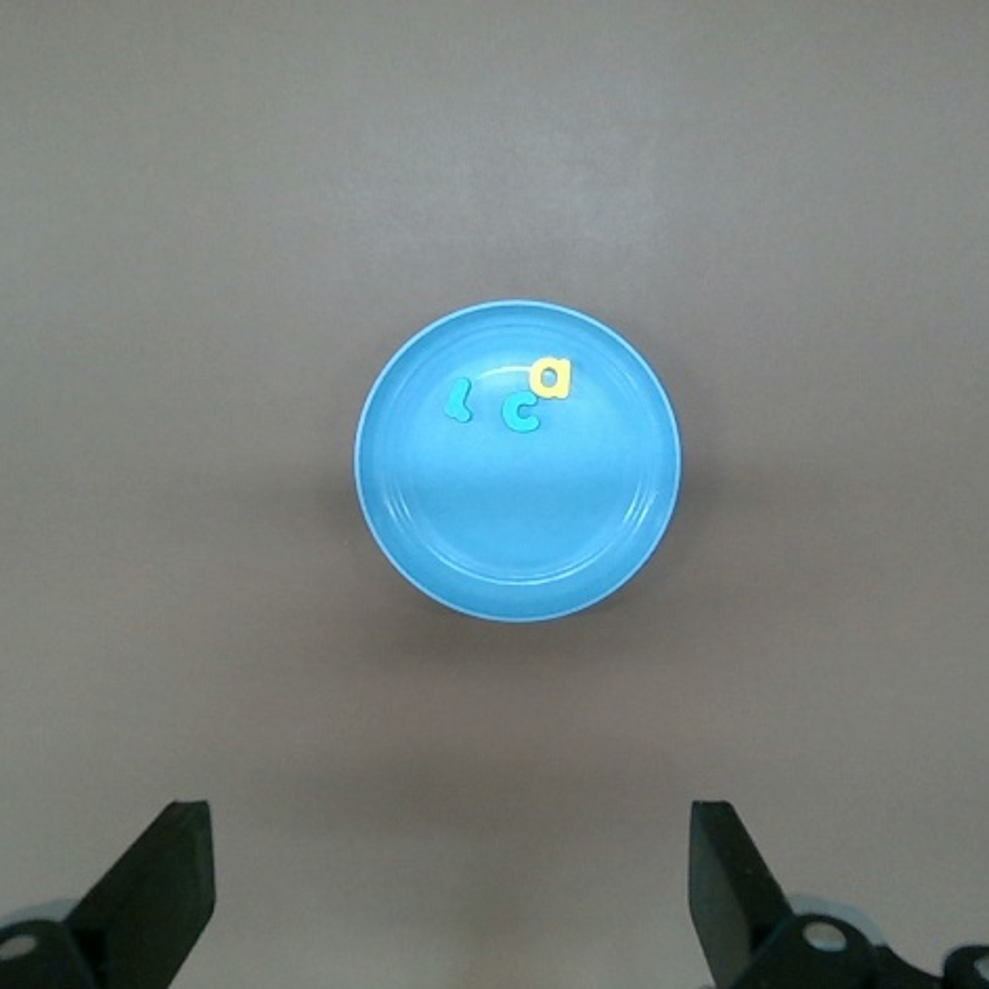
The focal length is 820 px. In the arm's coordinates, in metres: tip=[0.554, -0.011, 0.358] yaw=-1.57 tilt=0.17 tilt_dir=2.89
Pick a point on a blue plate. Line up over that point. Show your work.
Blue plate: pixel (518, 524)
Spot straight below the gripper: (513, 465)
Error right in the picture ≈ 0.003 m
Error up in the picture ≈ -0.039 m
Picture right, in the arm's axes = (cos(yaw), sin(yaw)) = (cos(-1.57), sin(-1.57)) = (0.001, -1.000)
Picture up, in the arm's axes = (-sin(yaw), cos(yaw)) = (1.000, 0.001)
Move = error right · picture right + error up · picture up = 0.003 · (0.001, -1.000) + (-0.039) · (1.000, 0.001) = (-0.039, -0.003) m
Goal = tip + move = (0.554, -0.011) + (-0.039, -0.003) = (0.515, -0.014) m
Length of the move = √((-0.039)² + (-0.003)²) = 0.039 m
Lined up before moving (within 0.02 m)? 0.039 ≥ 0.02, so no
